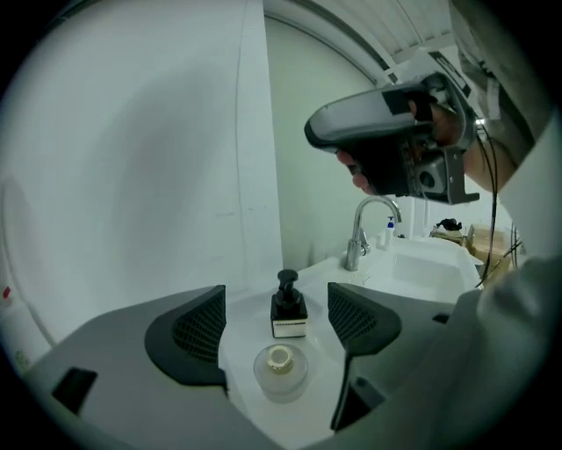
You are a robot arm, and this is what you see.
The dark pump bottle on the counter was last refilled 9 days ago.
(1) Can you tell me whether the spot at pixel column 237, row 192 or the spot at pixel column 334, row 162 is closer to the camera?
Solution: spot at pixel column 237, row 192
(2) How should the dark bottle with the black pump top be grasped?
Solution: Gently around its body, keeping it upright.
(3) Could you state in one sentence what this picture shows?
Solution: The picture shows a gripper's view of a white washing area, with a hand holding another device at the upper right.
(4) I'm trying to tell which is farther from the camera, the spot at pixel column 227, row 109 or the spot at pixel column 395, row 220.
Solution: spot at pixel column 395, row 220
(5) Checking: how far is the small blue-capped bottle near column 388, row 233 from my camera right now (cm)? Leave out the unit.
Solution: 55.0
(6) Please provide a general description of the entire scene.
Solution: The view looks out between two dark, ribbed gripper fingers toward a white counter, where a dark pump bottle and a translucent round item stand. A curved metal faucet rises beside a white sink on the right, and a hand holds a grey and black device above it. Pale walls or panels fill much of the background.
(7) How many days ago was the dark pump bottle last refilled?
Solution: The dark pump bottle was last refilled 9 days ago.
